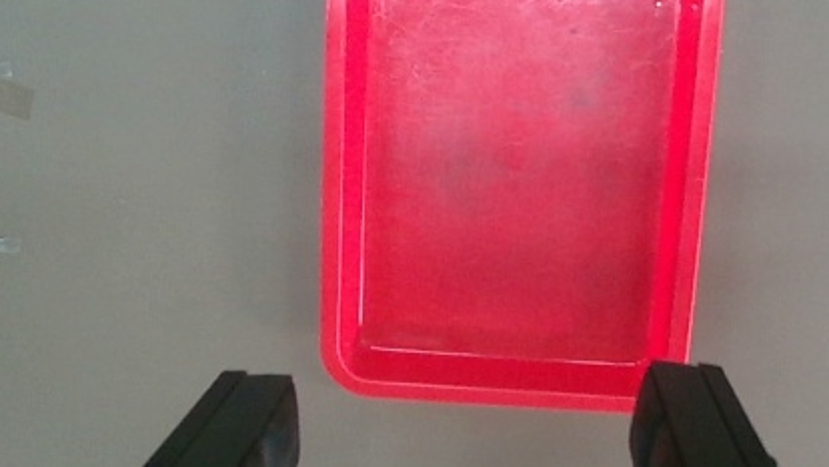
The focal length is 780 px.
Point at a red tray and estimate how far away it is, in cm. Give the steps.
Location: (523, 83)
Endpoints: (324, 158), (704, 181)
Apparent size = √((704 − 324)² + (181 − 158)²) = 381 px
True size ≈ 26.5 cm
Distance from the camera = focal length × true size / apparent size = 780 × 26.5 / 381 = 54.3 cm
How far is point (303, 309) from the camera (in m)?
0.59
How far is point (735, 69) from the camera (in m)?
0.55
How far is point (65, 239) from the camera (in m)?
0.58
